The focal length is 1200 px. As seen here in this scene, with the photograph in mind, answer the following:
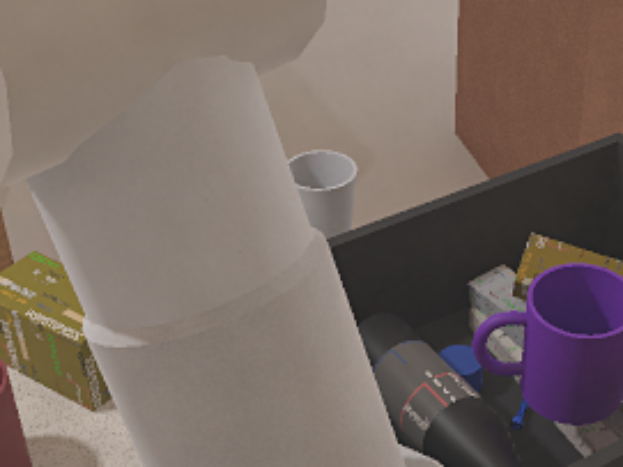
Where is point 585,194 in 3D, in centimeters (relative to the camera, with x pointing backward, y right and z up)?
(-104.9, 24.2, 3.5)

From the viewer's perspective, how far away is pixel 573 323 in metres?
0.872

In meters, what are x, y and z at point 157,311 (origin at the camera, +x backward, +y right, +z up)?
(-0.248, -0.031, -0.016)

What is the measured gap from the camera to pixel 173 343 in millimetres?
248

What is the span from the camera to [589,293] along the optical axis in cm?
85.1

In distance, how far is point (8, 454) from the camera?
2.841 ft

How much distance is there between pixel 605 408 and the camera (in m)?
0.831

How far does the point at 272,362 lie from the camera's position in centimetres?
25.2

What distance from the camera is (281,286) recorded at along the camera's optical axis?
0.252 metres

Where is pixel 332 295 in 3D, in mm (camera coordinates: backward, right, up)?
(-264, 5, -14)

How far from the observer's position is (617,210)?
1067 millimetres

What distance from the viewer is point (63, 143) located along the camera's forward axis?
9.06 inches
